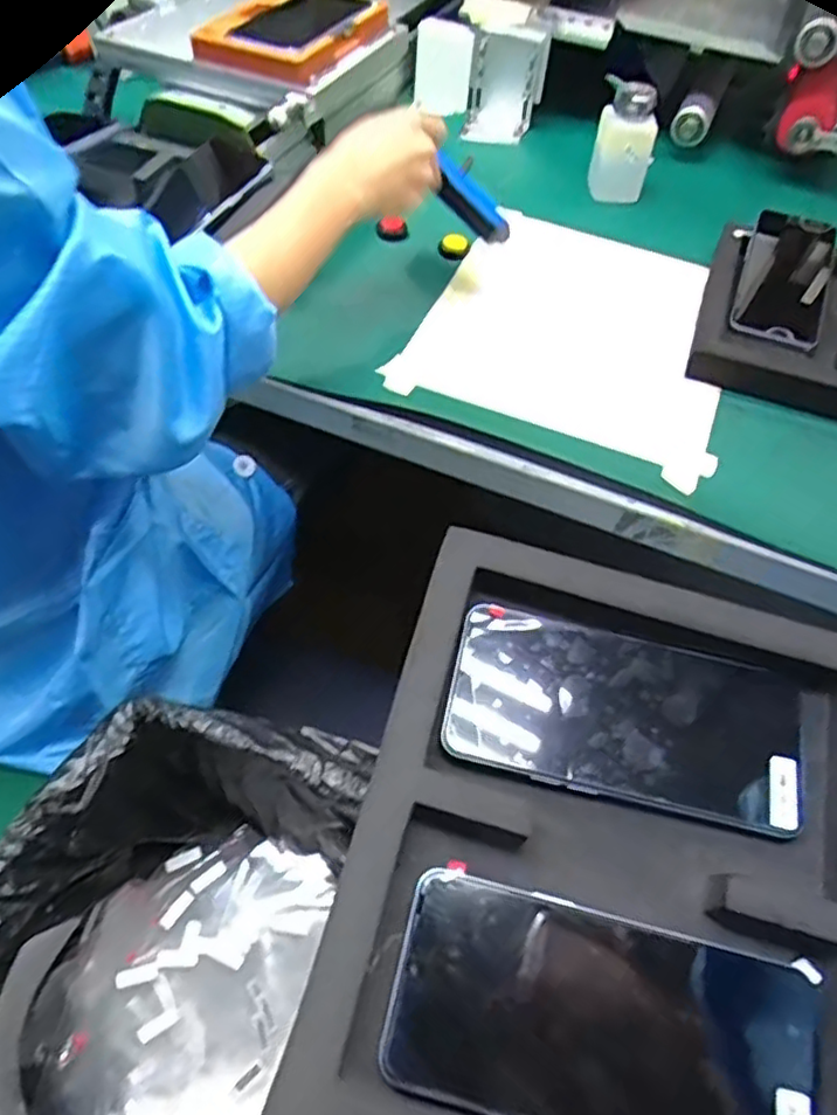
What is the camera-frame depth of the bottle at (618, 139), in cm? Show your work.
Edges: (636, 81), (612, 204)
True size parallel to the image plane ≈ 14.6 cm
Size in pixels = sqrt((636 - 612)^2 + (204 - 81)^2) = 125 px
Focal length ≈ 720 px
Depth = focal length * true size / size in pixels = 720 * 14.6 / 125 = 84.1 cm
